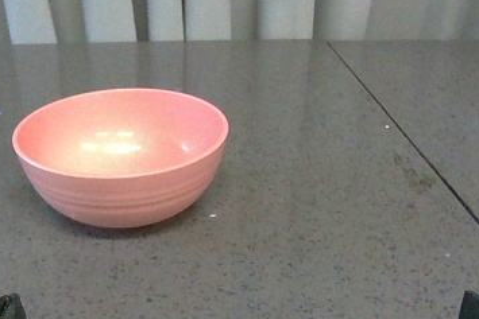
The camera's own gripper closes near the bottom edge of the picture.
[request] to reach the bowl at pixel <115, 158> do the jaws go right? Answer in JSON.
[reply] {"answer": false}
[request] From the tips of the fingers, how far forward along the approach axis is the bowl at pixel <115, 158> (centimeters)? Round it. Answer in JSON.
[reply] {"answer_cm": 28}
